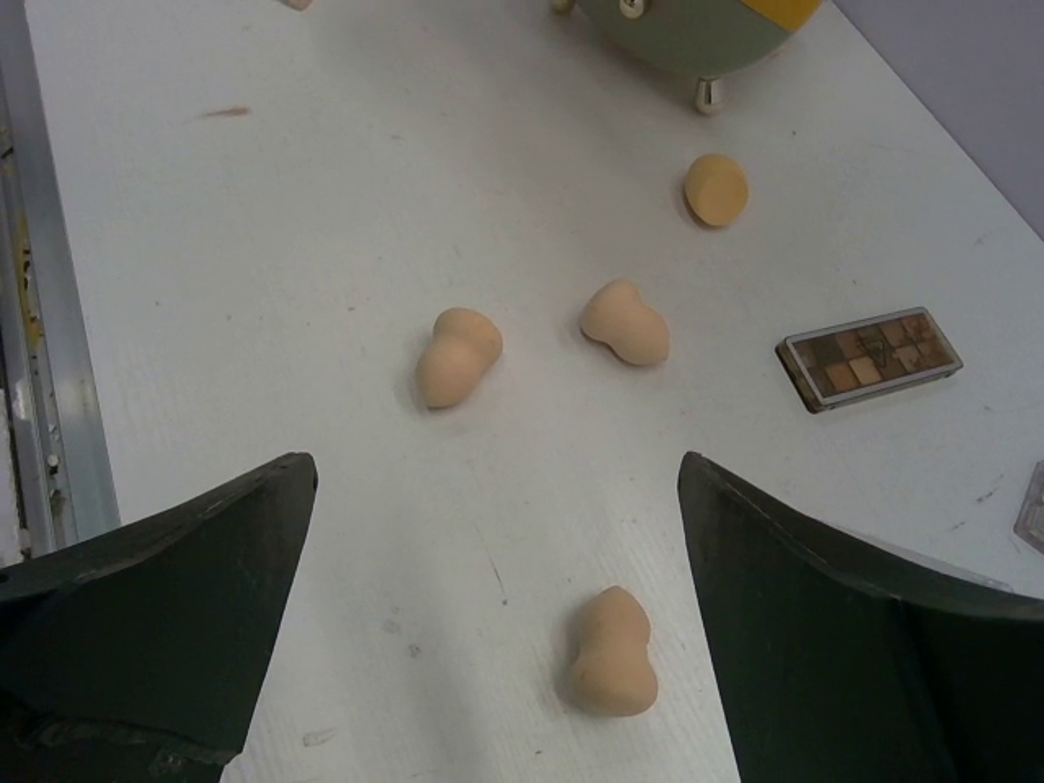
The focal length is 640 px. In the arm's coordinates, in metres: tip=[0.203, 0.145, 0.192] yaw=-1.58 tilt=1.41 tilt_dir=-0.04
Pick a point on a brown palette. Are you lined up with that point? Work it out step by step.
Brown palette: at (883, 354)
Going straight down, the gripper lands at: (424, 616)
Error right in the image ≈ 0.290 m
Error up in the image ≈ 0.182 m
Image right, in the arm's axes = (cos(yaw), sin(yaw)) = (cos(-1.58), sin(-1.58)) = (-0.009, -1.000)
Image up, in the arm's axes = (-sin(yaw), cos(yaw)) = (1.000, -0.009)
Move = error right * image right + error up * image up = 0.290 * (-0.009, -1.000) + 0.182 * (1.000, -0.009) = (0.179, -0.292) m
Target = tip + move = (0.203, 0.145) + (0.179, -0.292) = (0.382, -0.147) m
Length of the move = sqrt(0.179^2 + (-0.292)^2) = 0.342 m
Lined up (within 0.02 m)? 0.342 >= 0.02, so no
